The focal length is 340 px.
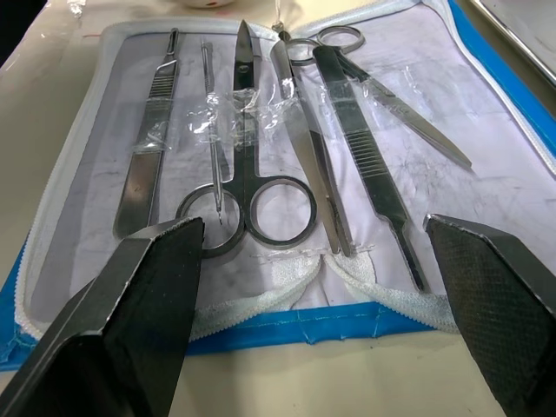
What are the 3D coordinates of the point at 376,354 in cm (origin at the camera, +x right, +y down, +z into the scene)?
(2.2, 3.4, 7.7)

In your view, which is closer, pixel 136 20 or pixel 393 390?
pixel 393 390

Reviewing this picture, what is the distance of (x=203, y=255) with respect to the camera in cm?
9.5

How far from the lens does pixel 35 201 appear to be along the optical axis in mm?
107

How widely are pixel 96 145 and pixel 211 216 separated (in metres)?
0.055

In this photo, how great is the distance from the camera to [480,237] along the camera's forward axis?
7.7cm

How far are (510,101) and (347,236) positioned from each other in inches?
3.39

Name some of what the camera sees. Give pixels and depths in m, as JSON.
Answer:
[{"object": "instruments", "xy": [252, 130], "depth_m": 0.124}]

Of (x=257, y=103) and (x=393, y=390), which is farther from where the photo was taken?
(x=257, y=103)

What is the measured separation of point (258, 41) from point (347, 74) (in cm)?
5.0

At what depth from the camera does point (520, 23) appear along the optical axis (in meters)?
0.159

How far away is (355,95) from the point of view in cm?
13.3

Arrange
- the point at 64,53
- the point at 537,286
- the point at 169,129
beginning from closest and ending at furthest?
the point at 537,286, the point at 169,129, the point at 64,53

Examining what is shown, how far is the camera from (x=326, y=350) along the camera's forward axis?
0.079m

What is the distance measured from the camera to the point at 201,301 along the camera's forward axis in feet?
0.290

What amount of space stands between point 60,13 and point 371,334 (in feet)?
0.810

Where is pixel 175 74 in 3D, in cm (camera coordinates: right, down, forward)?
(-4.6, -5.7, 14.9)

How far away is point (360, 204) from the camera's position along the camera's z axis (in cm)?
10.2
